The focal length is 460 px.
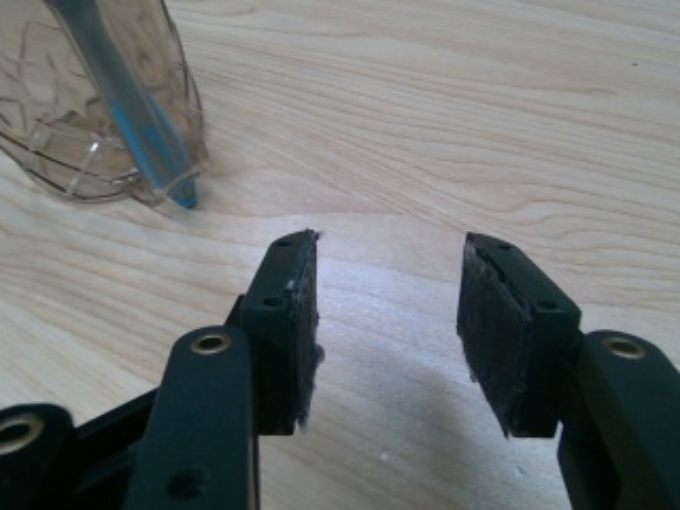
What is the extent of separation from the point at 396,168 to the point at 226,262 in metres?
0.070

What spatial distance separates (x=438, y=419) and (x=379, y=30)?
184 mm

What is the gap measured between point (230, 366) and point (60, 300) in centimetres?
11.2

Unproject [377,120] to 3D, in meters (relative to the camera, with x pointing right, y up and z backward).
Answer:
(0.015, 0.055, -0.187)

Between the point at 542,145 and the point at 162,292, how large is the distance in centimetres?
14.5

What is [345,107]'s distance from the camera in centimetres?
19.3

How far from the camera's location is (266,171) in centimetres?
17.5

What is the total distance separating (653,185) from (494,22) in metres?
0.115

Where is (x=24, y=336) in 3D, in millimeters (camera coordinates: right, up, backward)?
(-97, -25, -143)

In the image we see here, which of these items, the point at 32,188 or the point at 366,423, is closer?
the point at 366,423

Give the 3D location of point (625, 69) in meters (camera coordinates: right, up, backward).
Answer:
(0.123, 0.080, -0.194)

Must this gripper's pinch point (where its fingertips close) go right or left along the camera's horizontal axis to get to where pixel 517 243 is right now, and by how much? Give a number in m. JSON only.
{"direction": "right", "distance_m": 0.046}

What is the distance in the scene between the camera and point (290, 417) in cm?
7.8

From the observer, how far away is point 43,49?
0.121 metres

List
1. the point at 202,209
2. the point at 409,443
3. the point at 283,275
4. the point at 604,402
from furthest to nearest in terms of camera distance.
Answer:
the point at 202,209
the point at 409,443
the point at 283,275
the point at 604,402

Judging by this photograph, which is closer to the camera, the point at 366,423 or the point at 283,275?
the point at 283,275

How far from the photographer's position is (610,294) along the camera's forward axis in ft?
0.443

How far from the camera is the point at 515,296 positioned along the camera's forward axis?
0.250 feet

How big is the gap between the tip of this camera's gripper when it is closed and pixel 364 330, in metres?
0.028

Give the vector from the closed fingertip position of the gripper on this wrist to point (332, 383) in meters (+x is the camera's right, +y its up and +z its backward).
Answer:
(-0.014, -0.029, -0.015)

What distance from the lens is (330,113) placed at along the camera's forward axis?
7.53 inches

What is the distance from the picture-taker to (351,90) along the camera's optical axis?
19.9 cm

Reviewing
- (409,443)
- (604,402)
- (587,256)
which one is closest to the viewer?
(604,402)

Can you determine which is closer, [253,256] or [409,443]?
[409,443]

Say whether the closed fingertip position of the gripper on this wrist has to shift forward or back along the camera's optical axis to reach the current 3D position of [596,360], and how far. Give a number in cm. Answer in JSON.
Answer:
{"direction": "back", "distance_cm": 4.7}

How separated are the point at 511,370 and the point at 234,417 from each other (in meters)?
0.046

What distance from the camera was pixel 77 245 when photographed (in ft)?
0.532
